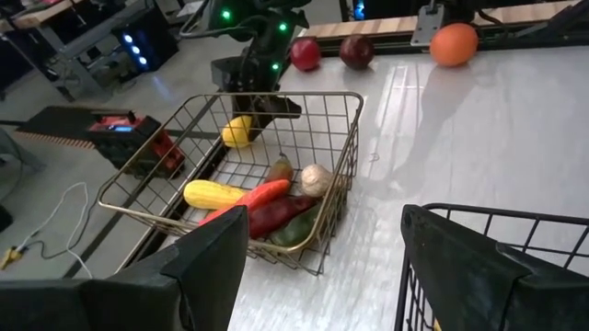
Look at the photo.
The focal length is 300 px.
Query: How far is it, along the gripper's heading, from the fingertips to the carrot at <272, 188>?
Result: 0.259 m
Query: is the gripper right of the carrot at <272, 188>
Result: yep
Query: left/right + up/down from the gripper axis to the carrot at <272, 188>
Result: 0.043 m left / 0.102 m down
